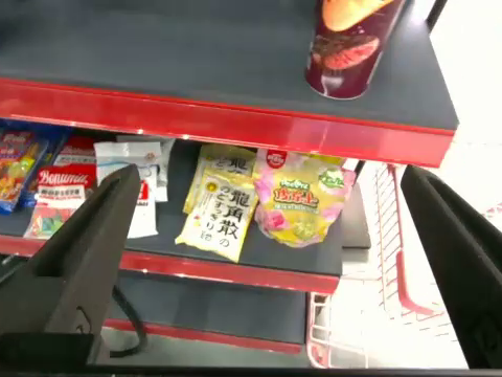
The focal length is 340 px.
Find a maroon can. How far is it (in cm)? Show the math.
Location: (348, 46)
Opposite edges: (314, 38), (382, 52)
Size in the image = √((382 - 314)² + (52 - 38)²) = 69 px
Actual size ≈ 5.9 cm
Distance = focal length × actual size / size in the image = 340 × 5.9 / 69 = 29.1 cm
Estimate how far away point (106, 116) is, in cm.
34.2
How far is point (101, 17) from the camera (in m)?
0.405
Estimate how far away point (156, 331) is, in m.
0.998
